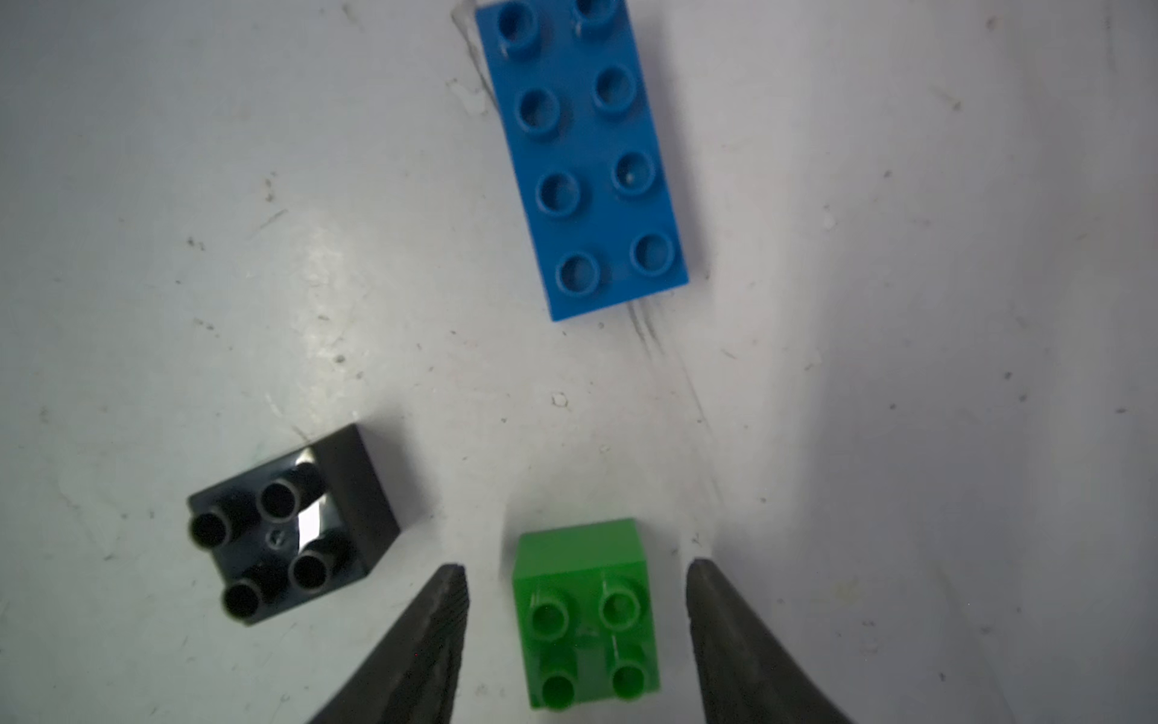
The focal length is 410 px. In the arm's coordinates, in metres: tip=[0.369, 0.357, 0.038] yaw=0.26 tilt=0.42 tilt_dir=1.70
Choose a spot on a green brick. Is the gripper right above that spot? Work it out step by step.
Green brick: at (581, 569)
Going straight down, the gripper lands at: (574, 582)
Error right in the picture: about 0.002 m
Error up in the picture: about 0.003 m
Picture right, in the arm's axes = (cos(yaw), sin(yaw)) = (cos(0.26), sin(0.26)) = (0.966, 0.257)
Picture up, in the arm's axes = (-sin(yaw), cos(yaw)) = (-0.257, 0.966)
Move = error right * picture right + error up * picture up = 0.002 * (0.966, 0.257) + 0.003 * (-0.257, 0.966) = (0.001, 0.003) m
Goal = tip + move = (0.369, 0.357) + (0.001, 0.003) = (0.370, 0.360) m
Length of the move = sqrt(0.001^2 + 0.003^2) = 0.003 m
Lined up (within 0.02 m)? 0.003 < 0.02, so yes
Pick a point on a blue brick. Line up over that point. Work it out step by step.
Blue brick: at (561, 46)
Going straight down, the gripper lands at: (574, 582)
Error right in the picture: about -0.004 m
Error up in the picture: about 0.112 m
Picture right, in the arm's axes = (cos(yaw), sin(yaw)) = (cos(0.26), sin(0.26)) = (0.966, 0.257)
Picture up, in the arm's axes = (-sin(yaw), cos(yaw)) = (-0.257, 0.966)
Move = error right * picture right + error up * picture up = -0.004 * (0.966, 0.257) + 0.112 * (-0.257, 0.966) = (-0.033, 0.107) m
Goal = tip + move = (0.369, 0.357) + (-0.033, 0.107) = (0.336, 0.464) m
Length of the move = sqrt((-0.033)^2 + 0.107^2) = 0.112 m
Lined up to begin with (within 0.02 m)? 0.112 >= 0.02, so no
